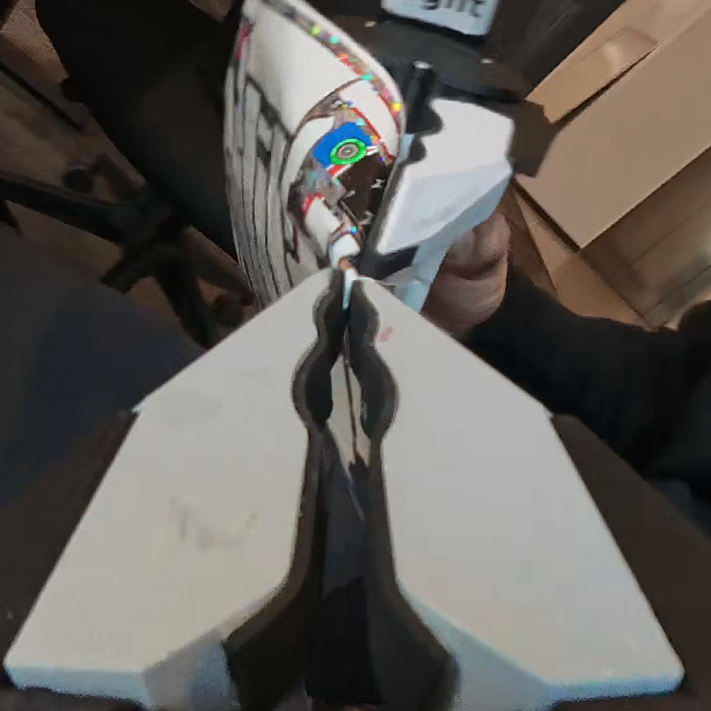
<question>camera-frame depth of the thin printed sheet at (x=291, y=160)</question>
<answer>0.160 meters</answer>
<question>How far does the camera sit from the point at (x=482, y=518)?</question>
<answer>0.081 meters</answer>
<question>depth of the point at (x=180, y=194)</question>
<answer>0.837 meters</answer>
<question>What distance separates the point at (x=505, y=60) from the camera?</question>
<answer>1.127 meters</answer>
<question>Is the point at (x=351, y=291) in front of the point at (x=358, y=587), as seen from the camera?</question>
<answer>yes</answer>
